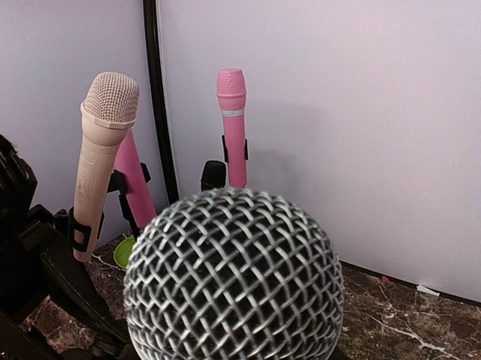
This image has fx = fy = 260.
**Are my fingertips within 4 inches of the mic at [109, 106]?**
no

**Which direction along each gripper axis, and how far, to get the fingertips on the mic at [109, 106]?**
left 3.8 inches, up 2.5 inches, forward 4.8 inches

